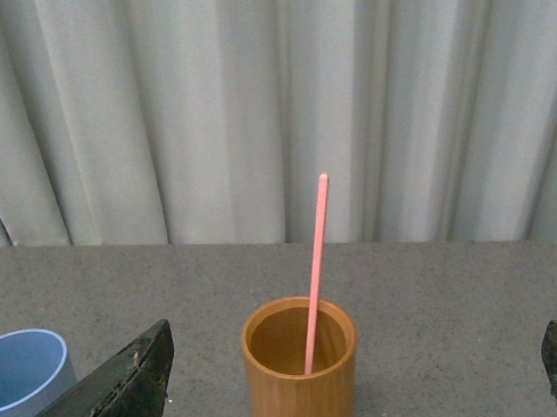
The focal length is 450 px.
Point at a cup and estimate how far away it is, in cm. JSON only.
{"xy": [301, 413], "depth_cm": 29.8}
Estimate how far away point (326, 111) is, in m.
0.578
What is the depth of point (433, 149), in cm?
59.9
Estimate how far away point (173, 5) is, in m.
0.509
